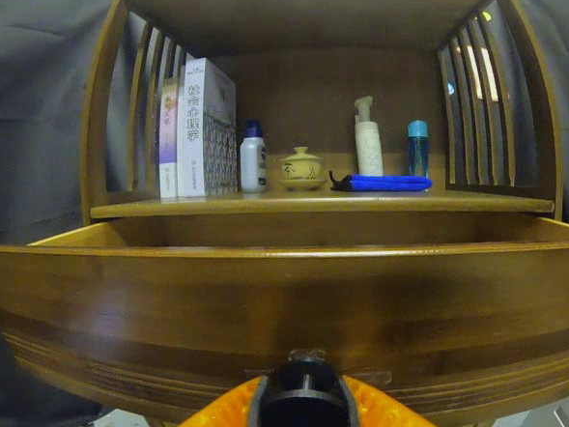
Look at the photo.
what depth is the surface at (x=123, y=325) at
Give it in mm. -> 151
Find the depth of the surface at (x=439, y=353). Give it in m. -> 0.131
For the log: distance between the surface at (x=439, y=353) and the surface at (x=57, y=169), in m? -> 1.013
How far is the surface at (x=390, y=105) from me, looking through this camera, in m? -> 0.599
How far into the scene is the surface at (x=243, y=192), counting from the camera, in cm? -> 49.7
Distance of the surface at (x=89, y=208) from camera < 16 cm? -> nope
